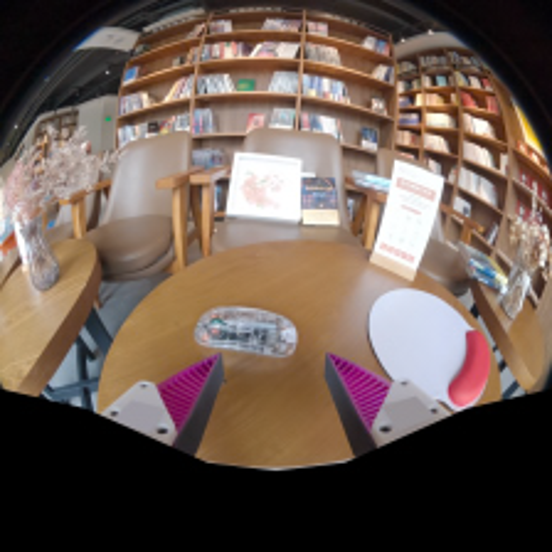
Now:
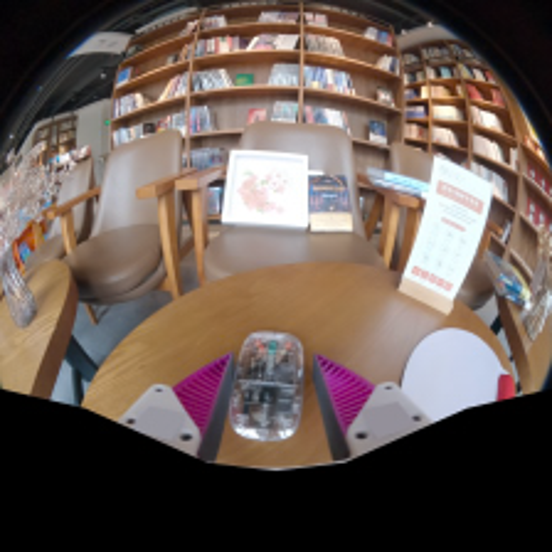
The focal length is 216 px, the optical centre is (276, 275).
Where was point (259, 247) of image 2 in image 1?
[259, 235]
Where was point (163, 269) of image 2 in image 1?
[173, 253]
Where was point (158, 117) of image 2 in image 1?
[163, 117]
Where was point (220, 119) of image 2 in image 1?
[221, 122]
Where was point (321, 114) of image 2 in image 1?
[316, 121]
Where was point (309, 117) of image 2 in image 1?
[305, 123]
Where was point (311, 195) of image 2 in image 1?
[304, 194]
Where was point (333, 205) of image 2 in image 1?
[323, 203]
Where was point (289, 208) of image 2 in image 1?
[284, 204]
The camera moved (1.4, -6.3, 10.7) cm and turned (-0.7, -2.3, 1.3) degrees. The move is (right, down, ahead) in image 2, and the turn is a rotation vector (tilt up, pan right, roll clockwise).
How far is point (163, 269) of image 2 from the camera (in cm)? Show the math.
Same point in image 1: (173, 253)
Lens distortion: too large to triangulate
Depth ≈ 63.9 cm
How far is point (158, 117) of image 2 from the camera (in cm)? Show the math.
Same point in image 1: (163, 117)
Lens distortion: too large to triangulate
Depth ≈ 137.2 cm
